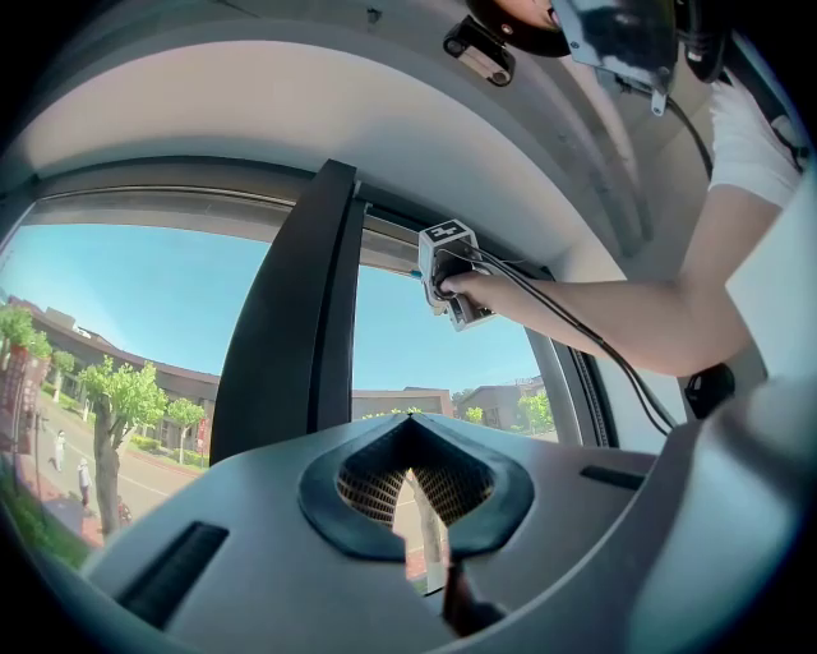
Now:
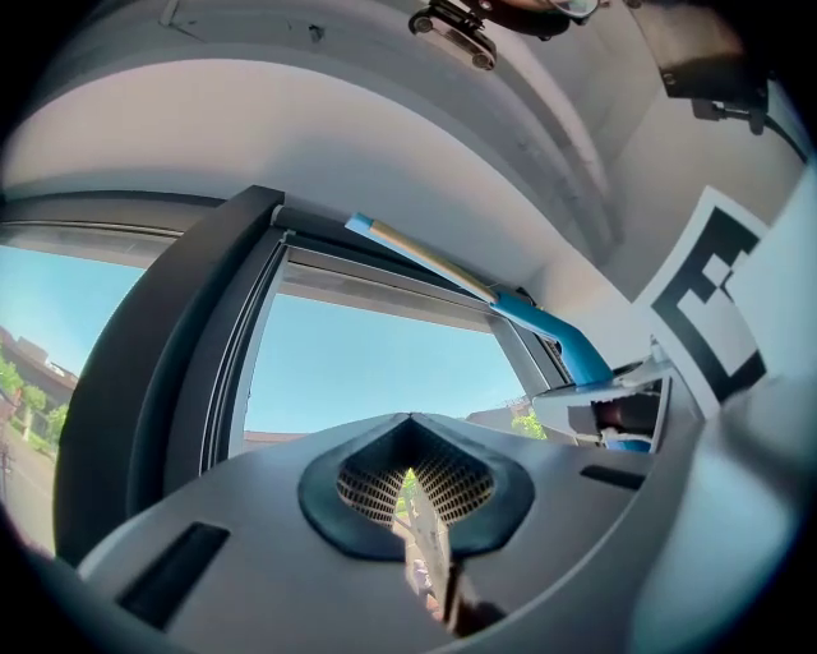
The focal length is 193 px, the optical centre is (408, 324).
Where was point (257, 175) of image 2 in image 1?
[332, 150]
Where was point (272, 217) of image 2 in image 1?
[354, 191]
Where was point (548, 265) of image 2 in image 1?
[572, 249]
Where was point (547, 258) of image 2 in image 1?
[572, 243]
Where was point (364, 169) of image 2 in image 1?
[424, 154]
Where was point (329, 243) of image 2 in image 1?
[397, 215]
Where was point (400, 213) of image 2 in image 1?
[449, 193]
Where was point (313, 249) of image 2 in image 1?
[386, 219]
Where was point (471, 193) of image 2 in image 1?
[511, 180]
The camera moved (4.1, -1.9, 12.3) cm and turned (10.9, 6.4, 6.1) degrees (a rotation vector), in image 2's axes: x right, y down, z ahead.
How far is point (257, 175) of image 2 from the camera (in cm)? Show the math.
In image 1: (332, 150)
Lens distortion: too large to triangulate
Depth by eye ≈ 25.3 cm
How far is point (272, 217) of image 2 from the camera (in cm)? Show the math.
In image 1: (354, 191)
Lens distortion: too large to triangulate
Depth by eye ≈ 24.6 cm
